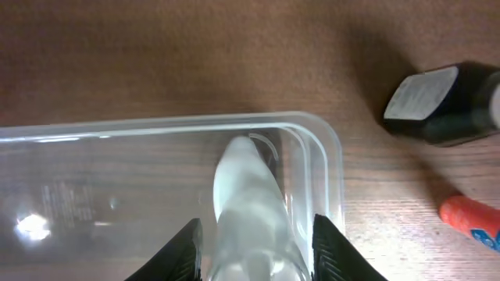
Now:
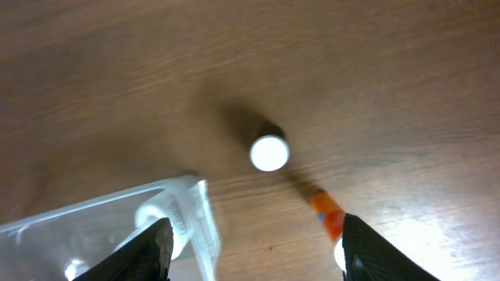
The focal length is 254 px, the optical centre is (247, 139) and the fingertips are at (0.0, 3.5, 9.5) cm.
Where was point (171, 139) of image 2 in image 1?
[251, 59]
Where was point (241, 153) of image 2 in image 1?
[359, 110]
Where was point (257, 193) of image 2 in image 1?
[364, 178]
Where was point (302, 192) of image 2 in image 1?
[432, 190]
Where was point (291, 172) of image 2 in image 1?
[423, 157]
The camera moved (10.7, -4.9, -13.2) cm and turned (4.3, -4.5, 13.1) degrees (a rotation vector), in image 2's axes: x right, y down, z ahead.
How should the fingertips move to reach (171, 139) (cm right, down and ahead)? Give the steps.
In image 1: (251, 59)
Lens distortion: small
With the camera's turn undone = (251, 59) rotated by (-4.3, 4.5, -13.1) degrees = (255, 78)
Shift in x = 255 − 171 = 84 px
Pixels from centre = 255 − 247 = 8 px
Depth = (focal length × move right − pixels from centre × move ahead) / shift = (254 × 10.7 − 8 × (-13.2)) / 84 = (2717.8 − (-105.6)) / 84 = 2823.4 / 84 = 33.6 cm
Right of the camera = (x − centre x) × depth / focal length = (171 − 247) × 33.6 / 254 = -10.1 cm
Down from the camera = (y − centre y) × depth / focal length = (139 − 139) × 33.6 / 254 = 0.0 cm
Offset = (right, down, depth) − fingertips = (-10.1, 0.0, 33.6) − (0.0, 3.5, 9.5) = (-10.1, -3.5, 24.1) cm
Between the fingers? no
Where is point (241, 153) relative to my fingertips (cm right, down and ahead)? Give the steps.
In image 1: (359, 110)
Lens distortion: small
With the camera's turn undone = (359, 110) rotated by (-4.3, 4.5, -13.1) degrees = (375, 101)
Shift in x = 375 − 241 = 134 px
Pixels from centre = 375 − 247 = 128 px
Depth = (focal length × move right − pixels from centre × move ahead) / shift = (254 × 10.7 − 128 × (-13.2)) / 134 = (2717.8 − (-1689.6)) / 134 = 4407.4 / 134 = 32.9 cm
Right of the camera = (x − centre x) × depth / focal length = (241 − 247) × 32.9 / 254 = -0.8 cm
Down from the camera = (y − centre y) × depth / focal length = (153 − 139) × 32.9 / 254 = 1.8 cm
Offset = (right, down, depth) − fingertips = (-0.8, 1.8, 32.9) − (0.0, 3.5, 9.5) = (-0.8, -1.7, 23.4) cm
Between the fingers? no
